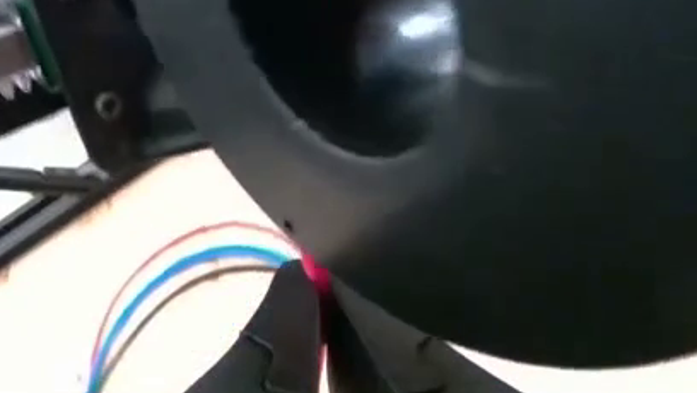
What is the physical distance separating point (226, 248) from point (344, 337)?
13.82 inches

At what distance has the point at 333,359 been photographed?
94mm

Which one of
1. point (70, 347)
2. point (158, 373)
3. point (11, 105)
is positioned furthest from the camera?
point (70, 347)

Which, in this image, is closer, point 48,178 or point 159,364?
point 159,364

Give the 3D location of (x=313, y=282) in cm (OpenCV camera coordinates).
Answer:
(-0.6, 1.4, 9.1)

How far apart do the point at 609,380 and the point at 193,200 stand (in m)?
0.347

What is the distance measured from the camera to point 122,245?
48.5 centimetres

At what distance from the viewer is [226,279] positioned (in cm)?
40.3

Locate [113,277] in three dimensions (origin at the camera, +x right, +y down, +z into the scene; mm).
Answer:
(-205, 71, 460)

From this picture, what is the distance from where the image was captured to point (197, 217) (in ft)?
1.532

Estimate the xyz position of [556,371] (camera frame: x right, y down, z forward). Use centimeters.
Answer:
(9.7, 8.3, 27.8)

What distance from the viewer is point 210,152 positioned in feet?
1.732

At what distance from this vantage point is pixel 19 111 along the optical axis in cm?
11.0

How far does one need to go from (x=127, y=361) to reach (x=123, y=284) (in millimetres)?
81

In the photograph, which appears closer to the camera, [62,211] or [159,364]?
[159,364]

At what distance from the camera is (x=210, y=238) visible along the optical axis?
44.2cm

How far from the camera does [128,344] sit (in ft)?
1.305

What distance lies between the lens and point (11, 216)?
56.7 cm

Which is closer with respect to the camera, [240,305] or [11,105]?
[11,105]

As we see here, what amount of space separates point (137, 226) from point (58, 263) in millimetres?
95

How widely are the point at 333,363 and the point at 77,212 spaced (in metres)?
0.536

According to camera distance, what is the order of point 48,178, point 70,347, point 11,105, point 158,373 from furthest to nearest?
1. point 48,178
2. point 70,347
3. point 158,373
4. point 11,105

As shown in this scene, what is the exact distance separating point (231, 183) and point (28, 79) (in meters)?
0.378
